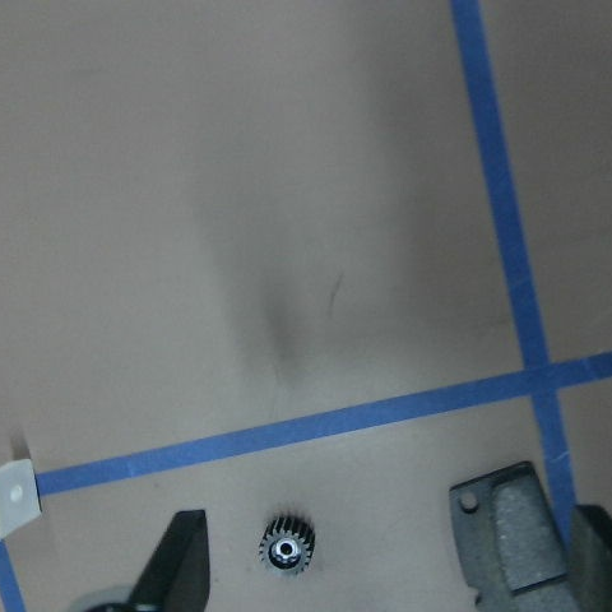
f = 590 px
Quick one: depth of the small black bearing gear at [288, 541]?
24.0 cm
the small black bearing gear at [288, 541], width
2.1 cm
